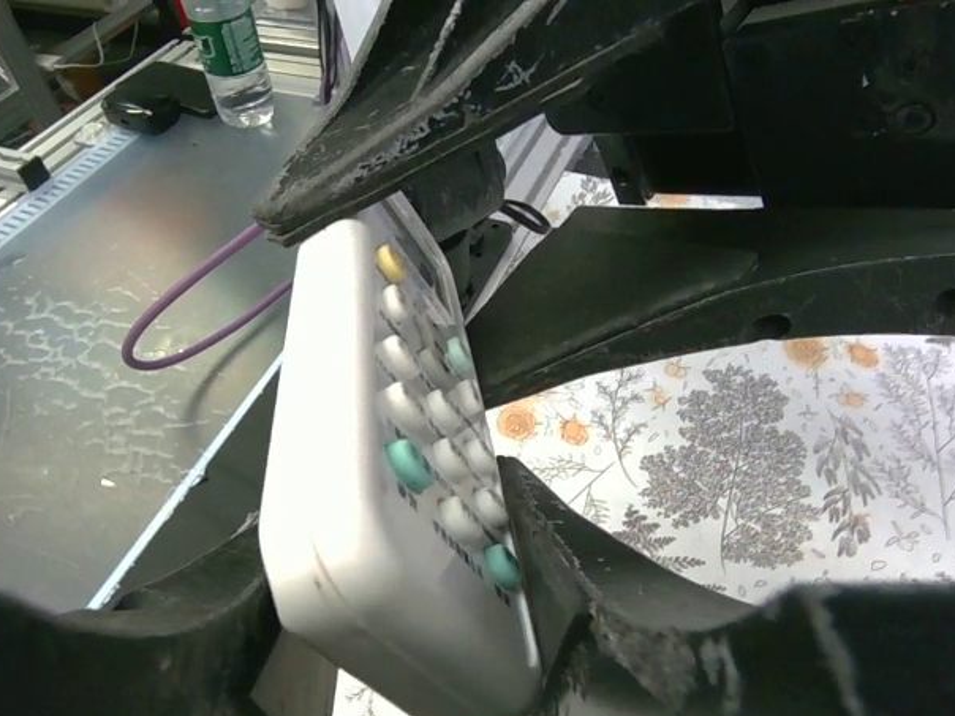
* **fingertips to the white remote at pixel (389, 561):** 3.1 inches
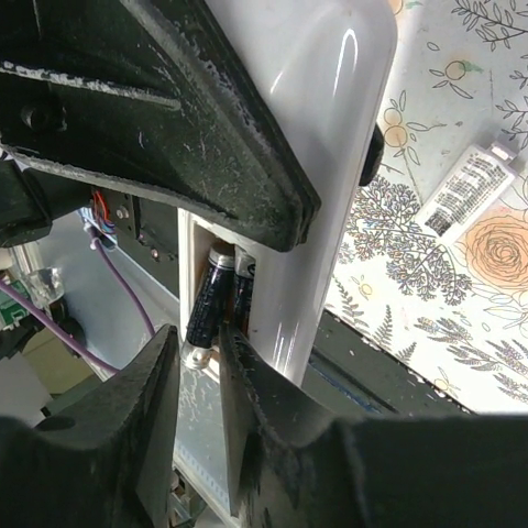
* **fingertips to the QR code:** 6.2 inches
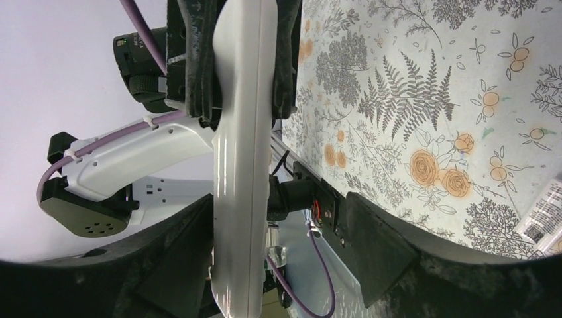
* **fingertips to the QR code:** 7.9 inches
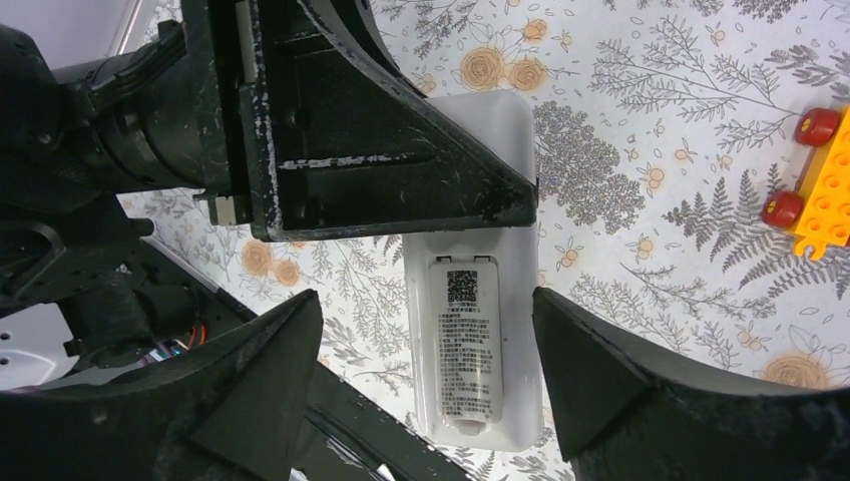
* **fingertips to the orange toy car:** 12.7 inches
